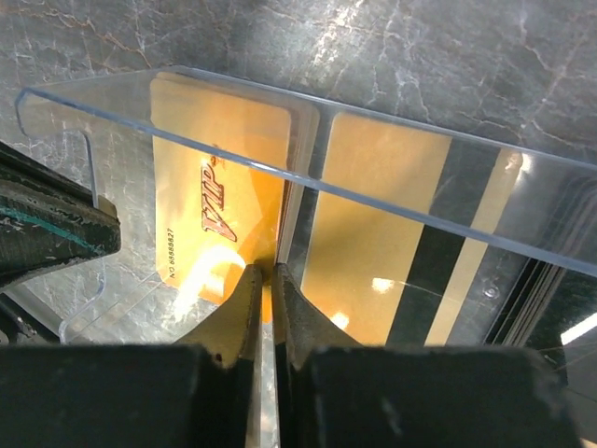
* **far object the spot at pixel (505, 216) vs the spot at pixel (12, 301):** spot at pixel (12, 301)
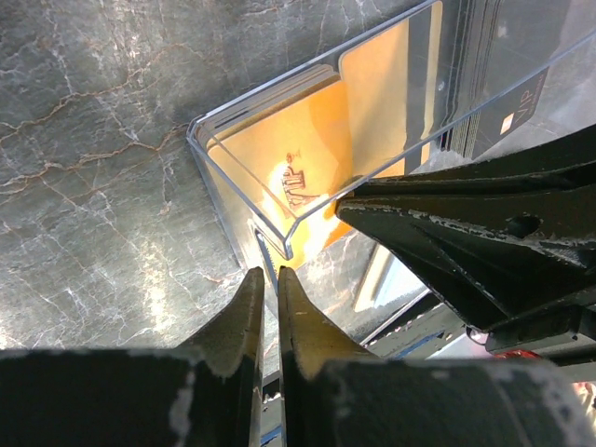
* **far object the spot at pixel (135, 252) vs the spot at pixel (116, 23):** spot at pixel (135, 252)
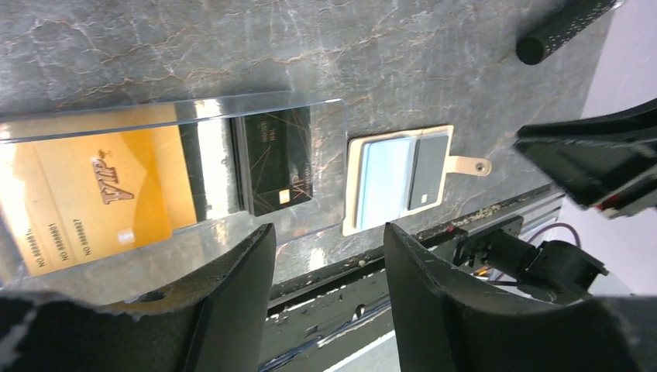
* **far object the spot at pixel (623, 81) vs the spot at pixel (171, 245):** spot at pixel (623, 81)
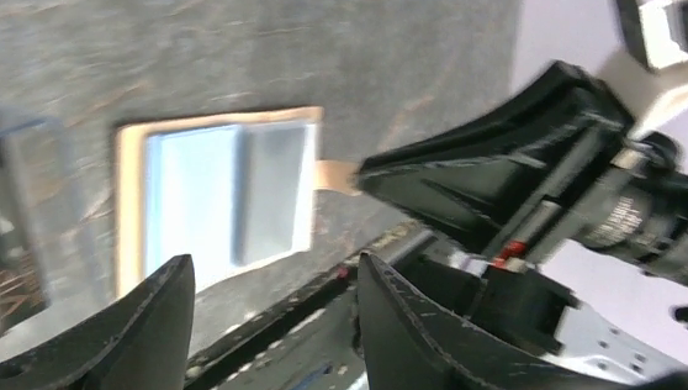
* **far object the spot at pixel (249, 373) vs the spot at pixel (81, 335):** spot at pixel (249, 373)
